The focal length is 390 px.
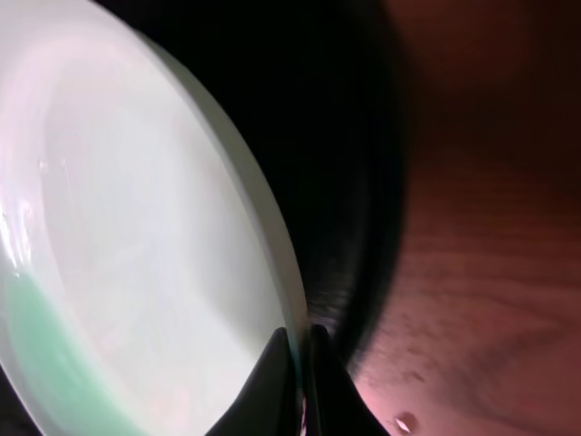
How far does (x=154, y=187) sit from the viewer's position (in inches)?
4.29

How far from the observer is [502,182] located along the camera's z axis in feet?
0.57

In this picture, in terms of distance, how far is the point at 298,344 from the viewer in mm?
83

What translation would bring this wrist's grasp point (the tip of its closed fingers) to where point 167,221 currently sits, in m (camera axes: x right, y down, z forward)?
(-0.035, -0.034, 0.016)

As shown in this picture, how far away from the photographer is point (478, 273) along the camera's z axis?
177 millimetres

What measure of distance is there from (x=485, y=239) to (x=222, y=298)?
126 mm

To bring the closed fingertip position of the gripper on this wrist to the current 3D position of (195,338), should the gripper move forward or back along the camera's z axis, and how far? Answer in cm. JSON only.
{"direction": "forward", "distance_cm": 2.7}

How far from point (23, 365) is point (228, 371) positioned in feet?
0.35

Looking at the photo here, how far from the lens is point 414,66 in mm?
179

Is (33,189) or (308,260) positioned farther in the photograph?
(308,260)

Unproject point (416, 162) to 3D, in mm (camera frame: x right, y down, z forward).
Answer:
(59, -25, 181)

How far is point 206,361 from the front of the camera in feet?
0.40

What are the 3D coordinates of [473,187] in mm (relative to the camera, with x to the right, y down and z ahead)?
(83, -14, 176)

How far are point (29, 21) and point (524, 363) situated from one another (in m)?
0.23

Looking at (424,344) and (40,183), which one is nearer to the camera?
(40,183)

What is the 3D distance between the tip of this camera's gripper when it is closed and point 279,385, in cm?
2.9

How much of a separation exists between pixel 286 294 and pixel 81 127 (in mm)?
82

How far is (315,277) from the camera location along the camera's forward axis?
19.2cm

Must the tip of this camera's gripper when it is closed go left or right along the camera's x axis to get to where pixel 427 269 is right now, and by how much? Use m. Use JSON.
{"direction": "right", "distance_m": 0.063}

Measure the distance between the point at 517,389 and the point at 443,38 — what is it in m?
0.16

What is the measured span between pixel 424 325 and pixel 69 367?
155mm

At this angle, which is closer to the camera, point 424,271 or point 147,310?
point 147,310

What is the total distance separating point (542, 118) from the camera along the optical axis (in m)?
0.17

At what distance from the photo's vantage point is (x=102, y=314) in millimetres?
144

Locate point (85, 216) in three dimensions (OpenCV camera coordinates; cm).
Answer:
(-6.8, -0.1, 13.1)
